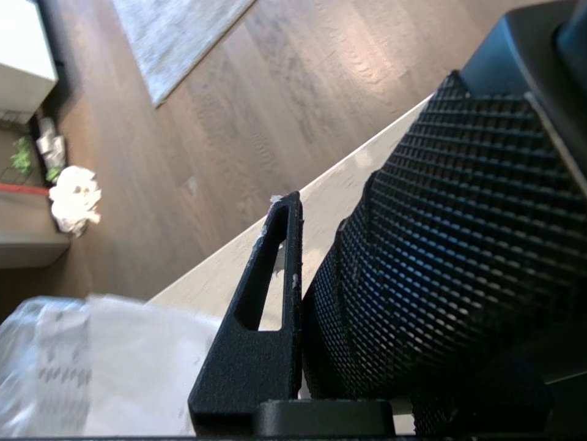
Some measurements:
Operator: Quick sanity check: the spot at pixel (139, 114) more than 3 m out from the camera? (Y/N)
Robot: N.
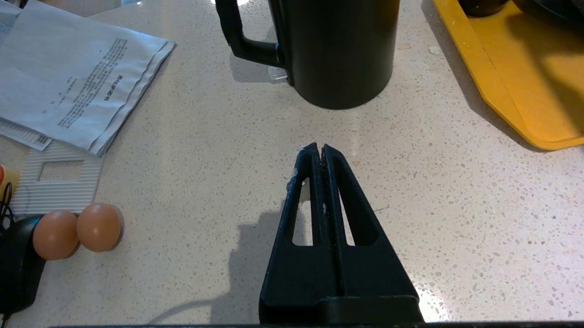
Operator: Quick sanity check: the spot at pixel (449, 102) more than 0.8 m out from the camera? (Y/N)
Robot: N.
